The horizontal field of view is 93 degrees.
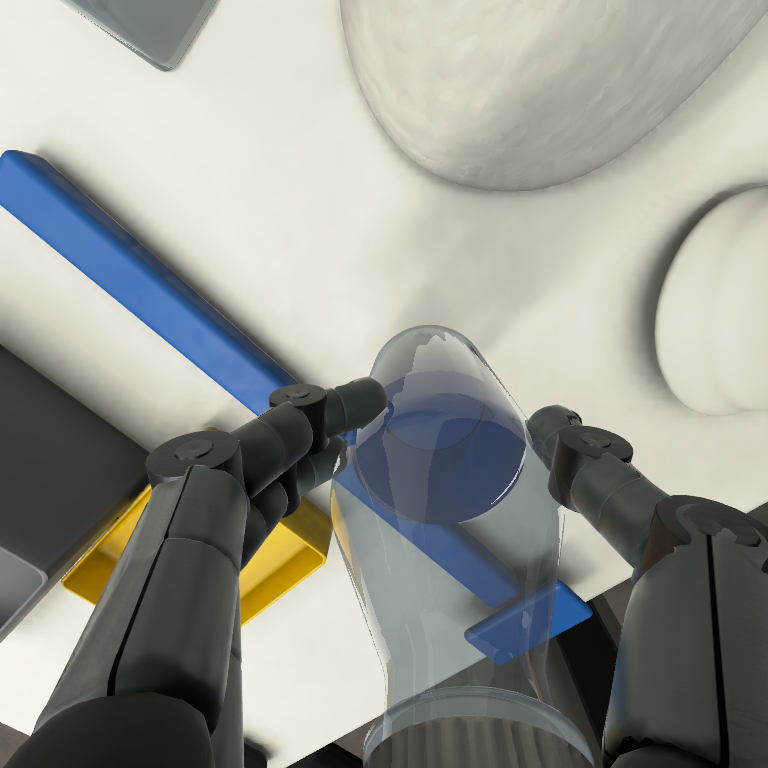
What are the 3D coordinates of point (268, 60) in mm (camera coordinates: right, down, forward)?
(-75, -211, 238)

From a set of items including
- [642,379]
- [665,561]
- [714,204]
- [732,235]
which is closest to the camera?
[665,561]

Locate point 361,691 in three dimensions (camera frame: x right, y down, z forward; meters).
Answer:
(-0.030, 0.405, 0.482)

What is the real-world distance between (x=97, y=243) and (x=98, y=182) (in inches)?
2.05

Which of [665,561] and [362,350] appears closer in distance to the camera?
[665,561]

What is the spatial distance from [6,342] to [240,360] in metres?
0.219

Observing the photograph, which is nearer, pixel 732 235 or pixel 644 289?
pixel 732 235

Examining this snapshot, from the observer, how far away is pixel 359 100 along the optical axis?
24.5cm

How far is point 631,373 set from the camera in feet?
1.012

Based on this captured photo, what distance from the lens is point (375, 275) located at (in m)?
0.286

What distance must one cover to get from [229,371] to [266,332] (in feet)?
0.146

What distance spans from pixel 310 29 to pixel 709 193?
29.1 centimetres

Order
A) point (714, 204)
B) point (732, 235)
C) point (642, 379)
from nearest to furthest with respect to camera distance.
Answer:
point (732, 235), point (714, 204), point (642, 379)

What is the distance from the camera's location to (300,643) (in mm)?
450

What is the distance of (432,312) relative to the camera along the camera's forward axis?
29.5 centimetres

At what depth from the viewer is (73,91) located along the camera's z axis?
24.8 cm

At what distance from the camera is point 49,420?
0.301 meters

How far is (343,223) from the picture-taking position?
0.273m

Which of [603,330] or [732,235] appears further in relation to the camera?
[603,330]

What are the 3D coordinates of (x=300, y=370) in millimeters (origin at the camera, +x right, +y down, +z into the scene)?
(-72, -12, 317)

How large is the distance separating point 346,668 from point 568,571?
302mm

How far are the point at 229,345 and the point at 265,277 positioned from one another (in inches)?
2.39

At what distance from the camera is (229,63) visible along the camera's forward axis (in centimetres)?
24.0
